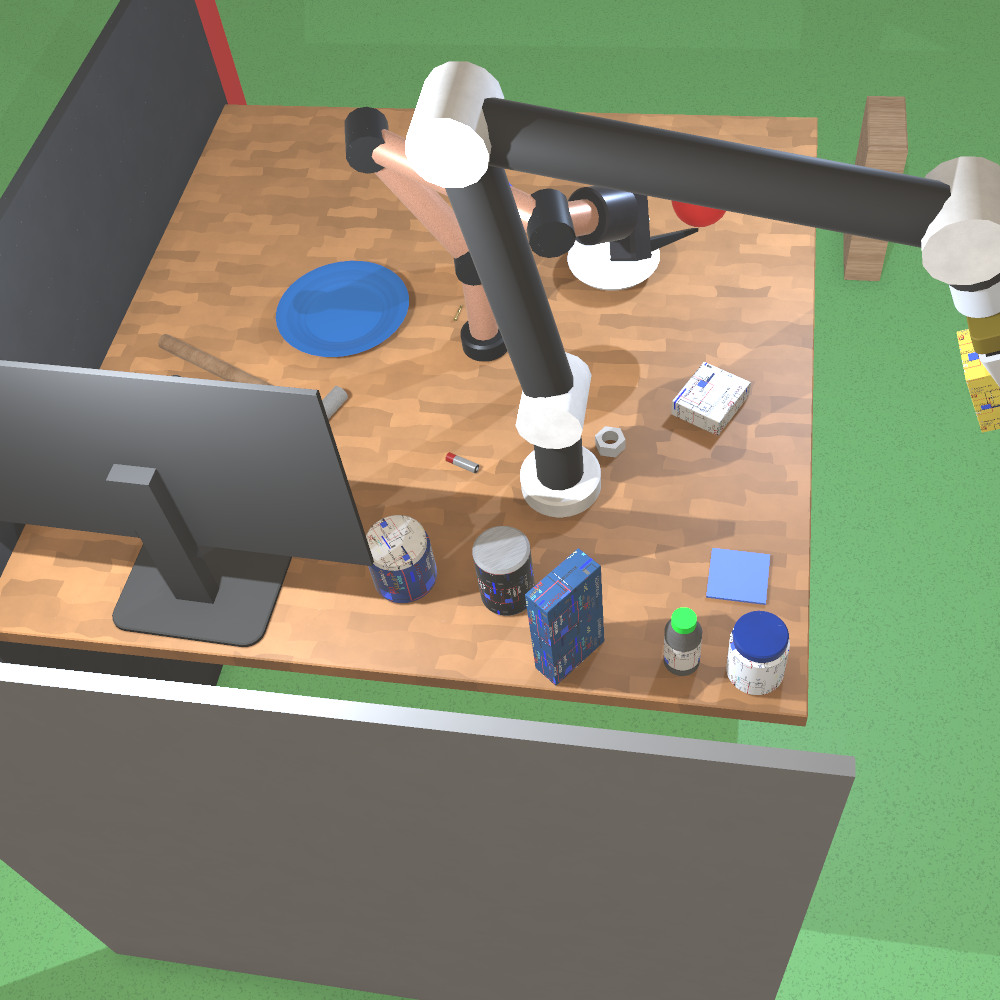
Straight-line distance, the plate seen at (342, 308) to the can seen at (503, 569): 66 centimetres.
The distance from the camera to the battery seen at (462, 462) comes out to 173 centimetres.
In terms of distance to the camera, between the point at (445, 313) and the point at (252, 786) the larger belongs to the point at (445, 313).
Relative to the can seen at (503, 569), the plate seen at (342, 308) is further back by 45 centimetres.
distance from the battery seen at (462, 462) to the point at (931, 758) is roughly 116 centimetres
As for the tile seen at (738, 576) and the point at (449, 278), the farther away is the point at (449, 278).
